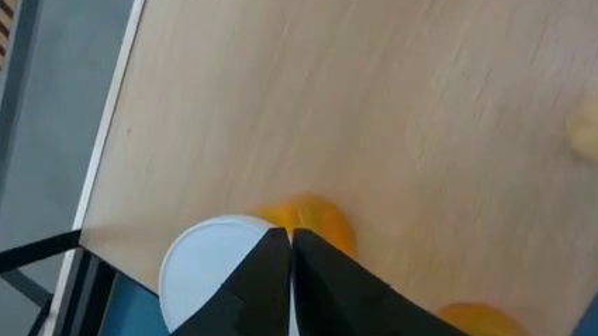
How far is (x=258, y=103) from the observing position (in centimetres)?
18.1

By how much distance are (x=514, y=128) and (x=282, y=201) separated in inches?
3.34

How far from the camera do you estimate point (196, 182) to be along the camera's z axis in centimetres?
19.3

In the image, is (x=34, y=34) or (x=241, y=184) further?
(x=34, y=34)

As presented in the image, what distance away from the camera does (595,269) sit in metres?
0.151

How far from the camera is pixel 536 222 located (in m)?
0.155

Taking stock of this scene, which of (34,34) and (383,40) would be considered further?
(34,34)

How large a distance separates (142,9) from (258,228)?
12.8 cm

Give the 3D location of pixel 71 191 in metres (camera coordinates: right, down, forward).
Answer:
(-0.695, 0.073, 1.319)

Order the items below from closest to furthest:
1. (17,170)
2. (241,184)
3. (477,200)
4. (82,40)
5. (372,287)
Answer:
(372,287) < (477,200) < (241,184) < (82,40) < (17,170)

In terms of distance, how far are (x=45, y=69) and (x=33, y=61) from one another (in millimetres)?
58

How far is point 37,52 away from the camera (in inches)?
51.29

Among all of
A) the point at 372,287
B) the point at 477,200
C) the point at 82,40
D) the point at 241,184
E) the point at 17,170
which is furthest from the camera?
the point at 17,170

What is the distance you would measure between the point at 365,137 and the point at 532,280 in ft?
0.236

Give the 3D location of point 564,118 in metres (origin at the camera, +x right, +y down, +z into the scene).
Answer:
(0.082, -0.015, 0.150)

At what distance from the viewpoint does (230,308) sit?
0.066 metres

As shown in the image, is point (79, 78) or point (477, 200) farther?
point (79, 78)

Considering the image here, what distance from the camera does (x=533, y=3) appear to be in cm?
14.9

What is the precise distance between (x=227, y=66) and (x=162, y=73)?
0.031 meters

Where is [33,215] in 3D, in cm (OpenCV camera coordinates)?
(-85.9, 15.5, 138.3)

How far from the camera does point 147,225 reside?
204 millimetres

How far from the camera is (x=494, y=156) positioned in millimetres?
157
